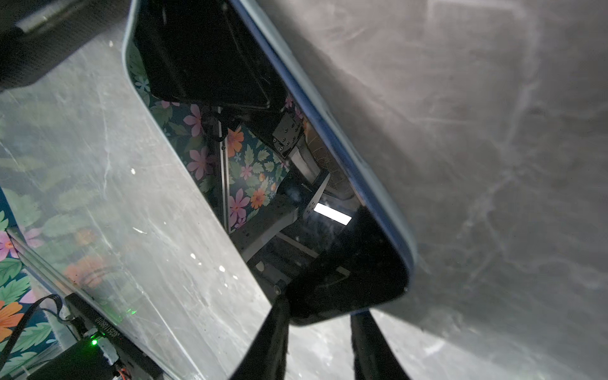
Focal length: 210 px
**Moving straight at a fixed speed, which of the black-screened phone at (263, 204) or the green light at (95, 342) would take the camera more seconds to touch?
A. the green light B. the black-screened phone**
A.

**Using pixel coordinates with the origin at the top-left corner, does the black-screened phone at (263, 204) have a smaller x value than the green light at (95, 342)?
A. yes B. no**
B.

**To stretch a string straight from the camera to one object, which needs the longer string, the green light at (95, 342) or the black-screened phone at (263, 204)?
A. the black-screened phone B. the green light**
B.

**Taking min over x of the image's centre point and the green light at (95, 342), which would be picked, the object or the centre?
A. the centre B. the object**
B.

